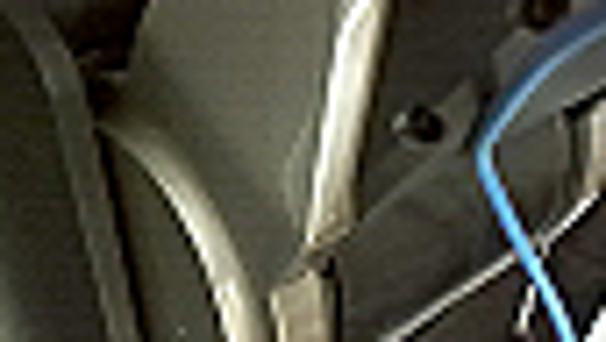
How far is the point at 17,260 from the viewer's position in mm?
199

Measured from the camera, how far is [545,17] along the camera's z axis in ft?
0.409

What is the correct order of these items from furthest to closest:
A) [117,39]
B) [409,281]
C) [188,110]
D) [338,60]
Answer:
1. [117,39]
2. [409,281]
3. [188,110]
4. [338,60]

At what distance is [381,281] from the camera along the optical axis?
0.626ft

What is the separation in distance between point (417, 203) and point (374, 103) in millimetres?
57

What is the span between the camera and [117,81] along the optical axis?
0.187 meters

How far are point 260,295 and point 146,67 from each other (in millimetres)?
68

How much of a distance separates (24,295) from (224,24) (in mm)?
121

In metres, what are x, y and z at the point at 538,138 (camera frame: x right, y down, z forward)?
(0.076, -0.010, 0.230)

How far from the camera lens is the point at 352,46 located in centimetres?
13.5

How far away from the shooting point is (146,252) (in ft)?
0.627

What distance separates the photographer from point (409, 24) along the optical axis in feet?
0.438

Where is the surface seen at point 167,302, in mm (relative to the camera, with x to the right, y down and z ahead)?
(-42, 41, 193)

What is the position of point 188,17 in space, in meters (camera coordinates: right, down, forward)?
(-0.028, -0.037, 0.155)

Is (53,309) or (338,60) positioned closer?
(338,60)

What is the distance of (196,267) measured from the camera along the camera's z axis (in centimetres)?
17.2

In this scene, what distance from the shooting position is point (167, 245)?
18.0cm

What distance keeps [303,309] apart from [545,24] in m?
0.088

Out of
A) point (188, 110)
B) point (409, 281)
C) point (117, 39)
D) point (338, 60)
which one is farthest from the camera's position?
point (117, 39)

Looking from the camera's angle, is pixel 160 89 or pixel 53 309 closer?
pixel 160 89

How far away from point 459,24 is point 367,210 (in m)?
0.047

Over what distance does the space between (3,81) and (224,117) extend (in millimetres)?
70
